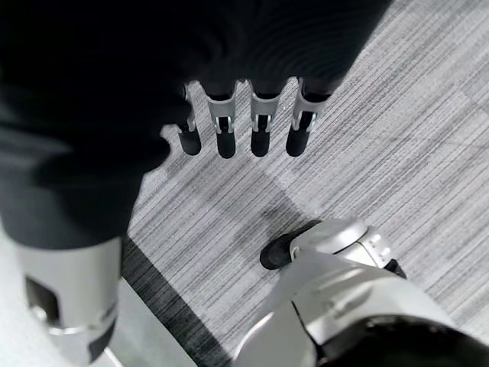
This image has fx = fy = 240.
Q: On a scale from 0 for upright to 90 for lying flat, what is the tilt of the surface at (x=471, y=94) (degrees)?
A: 90 deg.
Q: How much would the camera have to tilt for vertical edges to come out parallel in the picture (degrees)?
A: 85 deg.
